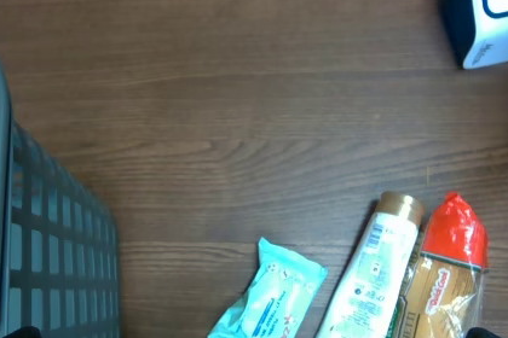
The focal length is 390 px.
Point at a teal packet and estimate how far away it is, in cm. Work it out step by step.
Location: (257, 326)
Edge pixels: (244, 294), (299, 324)
Span in pixels = sqrt((299 - 244)**2 + (324 - 294)**2) = 63 px
True span ~ 6.5 cm
Distance from the camera = focal length * true span / span in pixels = 390 * 6.5 / 63 = 40.2 cm
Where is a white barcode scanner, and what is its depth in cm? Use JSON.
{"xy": [501, 23], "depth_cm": 41.5}
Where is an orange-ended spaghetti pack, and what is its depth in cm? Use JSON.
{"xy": [439, 301], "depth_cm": 37.6}
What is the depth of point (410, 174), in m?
0.452
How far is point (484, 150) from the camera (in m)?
0.452
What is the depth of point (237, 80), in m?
0.491
